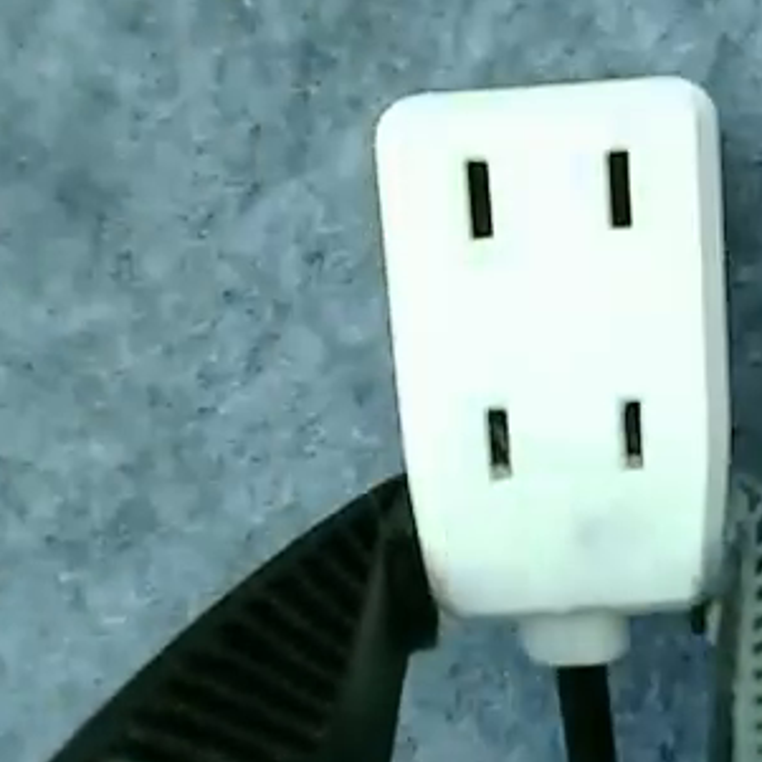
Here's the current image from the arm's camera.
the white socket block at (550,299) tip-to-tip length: 2.4 inches
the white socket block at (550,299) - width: 1.3 inches
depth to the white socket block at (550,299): 4.5 inches
